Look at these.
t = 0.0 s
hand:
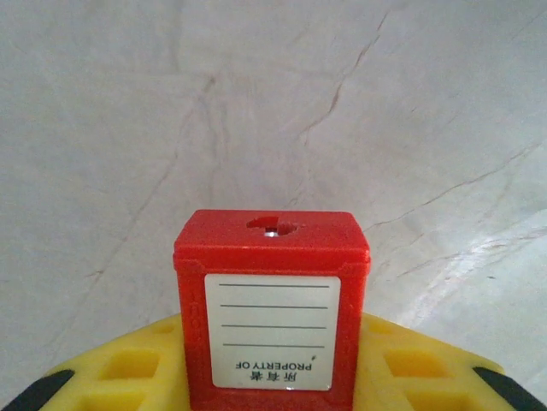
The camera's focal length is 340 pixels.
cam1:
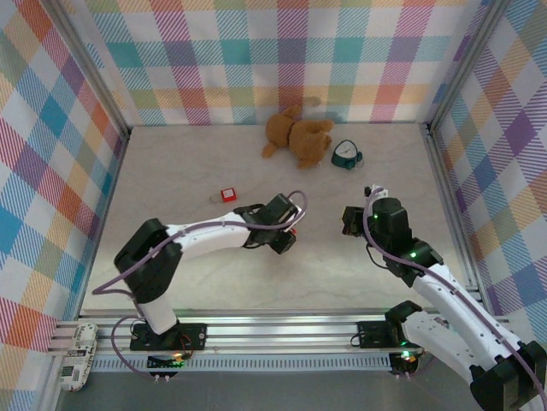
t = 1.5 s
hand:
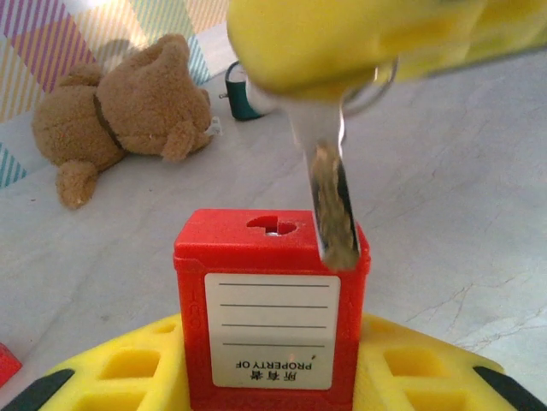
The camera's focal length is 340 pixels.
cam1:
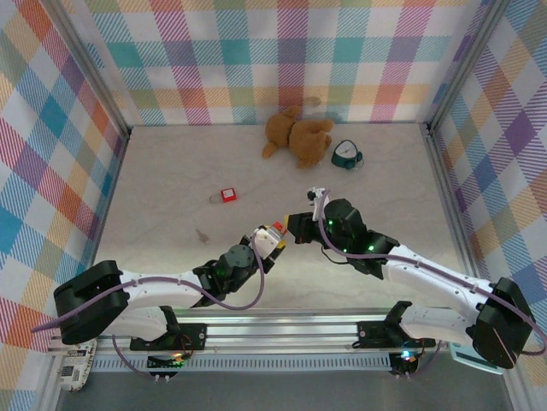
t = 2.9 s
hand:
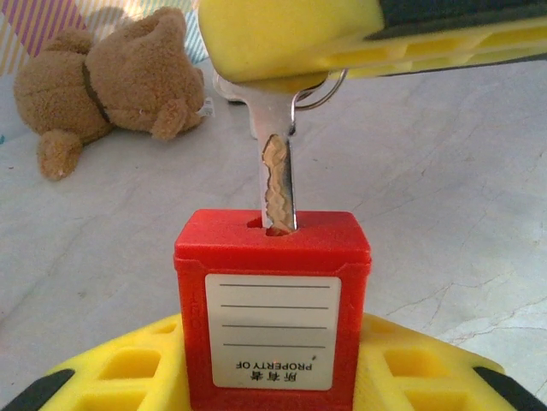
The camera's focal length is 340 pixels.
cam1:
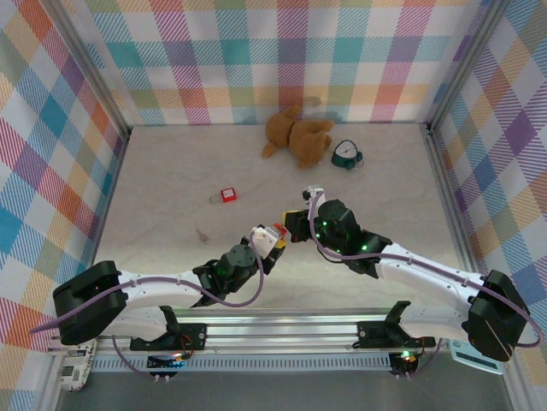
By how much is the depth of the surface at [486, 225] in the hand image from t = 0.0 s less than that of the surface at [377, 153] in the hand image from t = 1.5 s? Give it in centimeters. 21.7 cm
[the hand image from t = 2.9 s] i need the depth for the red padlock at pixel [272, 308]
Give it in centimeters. 6.7 cm
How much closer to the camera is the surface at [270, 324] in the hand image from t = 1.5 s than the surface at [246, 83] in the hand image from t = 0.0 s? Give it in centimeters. 7.7 cm
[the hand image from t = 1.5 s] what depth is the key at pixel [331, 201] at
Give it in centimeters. 6.3 cm
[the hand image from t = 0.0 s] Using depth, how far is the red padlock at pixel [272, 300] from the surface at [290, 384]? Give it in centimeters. 2.2 cm
